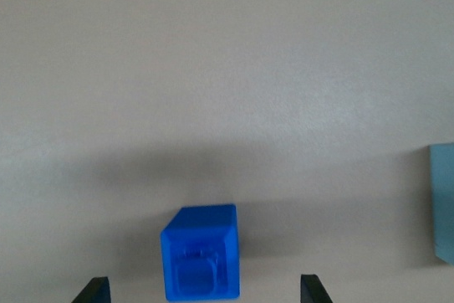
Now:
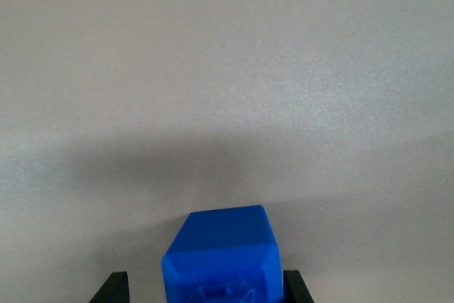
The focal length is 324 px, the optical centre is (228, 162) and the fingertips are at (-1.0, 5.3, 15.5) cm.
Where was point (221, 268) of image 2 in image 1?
[198, 239]
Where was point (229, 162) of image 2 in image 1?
[212, 171]
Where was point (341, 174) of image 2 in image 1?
[293, 184]
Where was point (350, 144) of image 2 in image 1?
[300, 162]
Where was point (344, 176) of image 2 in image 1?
[295, 185]
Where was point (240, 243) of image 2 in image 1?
[212, 225]
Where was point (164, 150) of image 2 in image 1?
[164, 159]
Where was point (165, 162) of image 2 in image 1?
[165, 169]
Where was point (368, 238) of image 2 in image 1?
[310, 231]
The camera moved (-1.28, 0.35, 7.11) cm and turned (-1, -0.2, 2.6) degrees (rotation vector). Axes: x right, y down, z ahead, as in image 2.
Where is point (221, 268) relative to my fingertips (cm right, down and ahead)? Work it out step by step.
Same point in image 1: (198, 239)
Lens distortion: small
Corrected for the turn = (198, 239) rotated by (1, 0.2, -2.6) degrees = (203, 234)
Disparity in y = 234 − 268 = -34 px
Pixels from centre = 234 − 162 = 72 px
Depth = (focal length × move down − pixels from centre × move ahead) ÷ disparity = (324 × 0.35 − 72 × 7.11) ÷ (-34) = (113.4 − 511.92) ÷ (-34) = -398.52 ÷ (-34) = 11.7 cm
Right of the camera = (x − centre x) × depth ÷ focal length = (221 − 228) × 11.7 ÷ 324 = -0.3 cm
Down from the camera = (y − centre y) × depth ÷ focal length = (268 − 162) × 11.7 ÷ 324 = 3.8 cm
From the fingertips = (right, down, depth) − fingertips = (-0.3, 3.8, 11.7) − (-1.0, 5.3, 15.5) = (0.7, -1.5, -3.8) cm
If I closed now, would that point be between the fingertips? no
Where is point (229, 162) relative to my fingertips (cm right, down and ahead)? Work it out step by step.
Same point in image 1: (212, 171)
Lens distortion: small
Corrected for the turn = (212, 171) rotated by (1, 0.2, -2.6) degrees = (213, 166)
Disparity in x = 213 − 229 = -16 px
Pixels from centre = 213 − 228 = -15 px
Depth = (focal length × move right − pixels from centre × move ahead) ÷ disparity = (324 × (-1.28) − (-15) × 7.11) ÷ (-16) = (-414.72 − (-106.65)) ÷ (-16) = -308.07 ÷ (-16) = 19.3 cm
Right of the camera = (x − centre x) × depth ÷ focal length = (229 − 228) × 19.3 ÷ 324 = 0.1 cm
Down from the camera = (y − centre y) × depth ÷ focal length = (162 − 162) × 19.3 ÷ 324 = 0.0 cm
From the fingertips = (right, down, depth) − fingertips = (0.1, 0.0, 19.3) − (-1.0, 5.3, 15.5) = (1.1, -5.3, 3.8) cm
If I closed now, would that point be between the fingertips? no
